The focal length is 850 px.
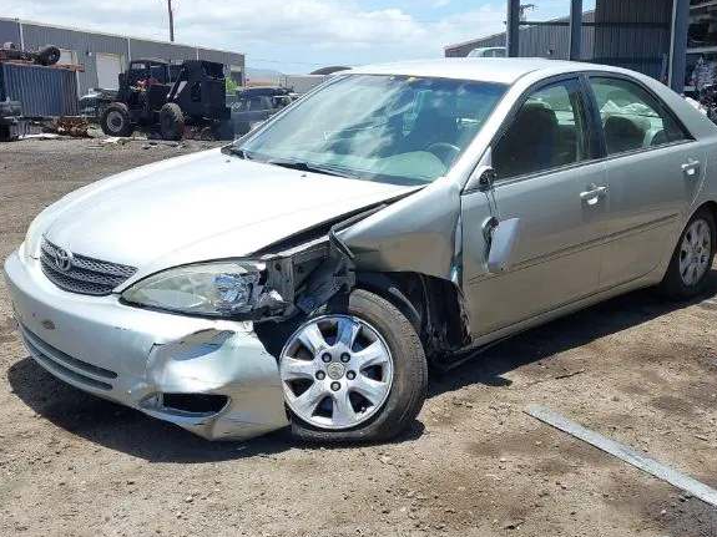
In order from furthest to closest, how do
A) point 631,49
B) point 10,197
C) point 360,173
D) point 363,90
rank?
1. point 631,49
2. point 10,197
3. point 363,90
4. point 360,173

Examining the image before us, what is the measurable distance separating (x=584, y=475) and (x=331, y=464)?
100 centimetres

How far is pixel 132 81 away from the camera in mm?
25082

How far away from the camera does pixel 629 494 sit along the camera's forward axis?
3.16 meters

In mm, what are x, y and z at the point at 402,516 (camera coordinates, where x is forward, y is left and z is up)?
(2995, -155, -876)

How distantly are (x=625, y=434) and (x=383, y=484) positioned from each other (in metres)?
1.17

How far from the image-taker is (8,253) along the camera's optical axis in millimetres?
7410

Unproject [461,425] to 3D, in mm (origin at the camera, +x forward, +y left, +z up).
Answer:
(3744, -458, -694)

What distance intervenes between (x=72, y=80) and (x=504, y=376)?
98.5 feet

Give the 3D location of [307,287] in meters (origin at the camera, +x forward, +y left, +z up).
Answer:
(3.53, 0.21, -0.08)

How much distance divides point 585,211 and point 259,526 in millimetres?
2431

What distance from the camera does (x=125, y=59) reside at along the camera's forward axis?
5305 centimetres

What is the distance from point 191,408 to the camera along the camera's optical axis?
3.33 m

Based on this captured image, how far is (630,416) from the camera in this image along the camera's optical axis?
3861 mm

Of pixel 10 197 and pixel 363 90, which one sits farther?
pixel 10 197

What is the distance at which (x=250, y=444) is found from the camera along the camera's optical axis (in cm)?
352

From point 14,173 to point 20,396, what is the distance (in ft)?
39.3

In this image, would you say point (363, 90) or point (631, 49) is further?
point (631, 49)

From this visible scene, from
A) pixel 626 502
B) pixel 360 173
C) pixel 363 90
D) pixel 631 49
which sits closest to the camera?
pixel 626 502

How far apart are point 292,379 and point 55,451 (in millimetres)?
1004

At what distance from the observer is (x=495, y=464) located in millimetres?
3387

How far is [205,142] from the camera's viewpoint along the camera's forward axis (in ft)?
76.4

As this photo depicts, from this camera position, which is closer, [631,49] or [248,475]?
[248,475]
